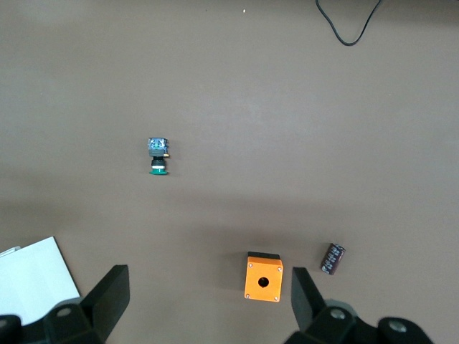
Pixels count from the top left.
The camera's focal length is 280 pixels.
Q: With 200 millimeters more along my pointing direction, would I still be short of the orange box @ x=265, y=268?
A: Yes
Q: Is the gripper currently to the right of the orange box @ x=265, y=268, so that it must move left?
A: No
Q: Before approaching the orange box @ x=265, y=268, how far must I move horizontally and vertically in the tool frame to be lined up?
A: Right: 84 millimeters / down: 178 millimeters
